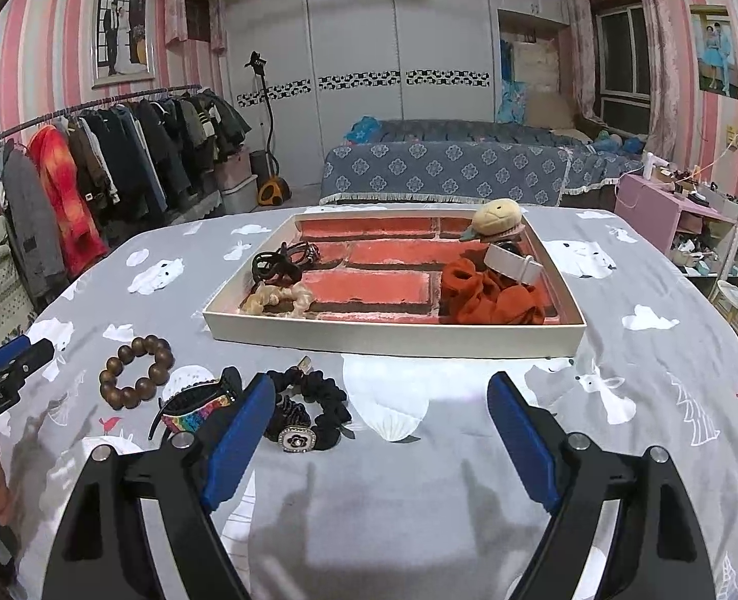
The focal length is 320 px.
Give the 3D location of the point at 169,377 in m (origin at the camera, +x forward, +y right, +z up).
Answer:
(0.243, -0.184, -0.071)

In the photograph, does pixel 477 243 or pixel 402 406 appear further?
pixel 477 243

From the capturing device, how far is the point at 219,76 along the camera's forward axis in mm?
2619

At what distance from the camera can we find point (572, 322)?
0.724 ft

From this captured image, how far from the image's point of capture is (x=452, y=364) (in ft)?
0.76

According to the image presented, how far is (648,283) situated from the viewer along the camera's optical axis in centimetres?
26.8

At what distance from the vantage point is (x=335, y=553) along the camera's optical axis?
125 millimetres

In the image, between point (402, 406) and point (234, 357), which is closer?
point (402, 406)

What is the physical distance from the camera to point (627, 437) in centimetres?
14.5

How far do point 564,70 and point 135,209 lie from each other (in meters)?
4.20

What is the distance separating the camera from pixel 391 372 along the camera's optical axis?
9.20 inches

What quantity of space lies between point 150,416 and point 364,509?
190 mm

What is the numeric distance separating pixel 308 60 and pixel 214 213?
197.1cm

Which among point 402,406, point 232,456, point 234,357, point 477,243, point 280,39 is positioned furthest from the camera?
point 280,39

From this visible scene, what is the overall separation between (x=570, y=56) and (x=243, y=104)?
148.41 inches

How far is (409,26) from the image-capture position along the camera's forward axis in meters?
2.33

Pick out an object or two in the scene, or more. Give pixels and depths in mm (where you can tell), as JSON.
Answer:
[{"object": "white band", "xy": [511, 265]}, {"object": "orange scrunchie", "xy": [491, 295], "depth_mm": 262}, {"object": "jewelled flower charm", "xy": [298, 439], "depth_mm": 174}, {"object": "pale yellow scrunchie", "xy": [276, 295], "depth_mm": 281}, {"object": "burger-shaped plush clip", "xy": [496, 216], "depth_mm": 282}]

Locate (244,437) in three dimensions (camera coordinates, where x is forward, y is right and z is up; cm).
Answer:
(8.2, -3.7, -4.1)
